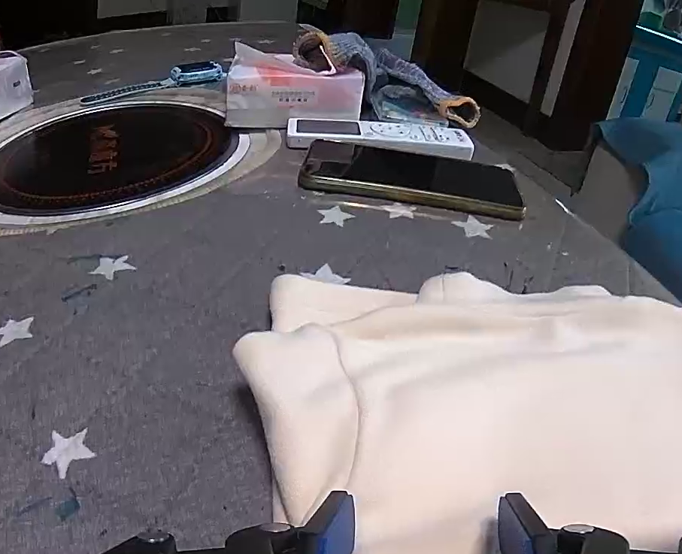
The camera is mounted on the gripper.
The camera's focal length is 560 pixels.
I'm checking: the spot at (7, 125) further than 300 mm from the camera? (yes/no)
yes

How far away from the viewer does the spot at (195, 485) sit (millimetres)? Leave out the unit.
188

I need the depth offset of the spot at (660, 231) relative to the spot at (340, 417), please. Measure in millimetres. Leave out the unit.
922

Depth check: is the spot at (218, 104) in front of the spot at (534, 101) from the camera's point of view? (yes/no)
yes

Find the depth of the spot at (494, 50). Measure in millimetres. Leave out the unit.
2820

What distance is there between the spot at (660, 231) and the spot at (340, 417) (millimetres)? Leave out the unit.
1176

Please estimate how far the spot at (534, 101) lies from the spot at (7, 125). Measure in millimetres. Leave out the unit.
2548

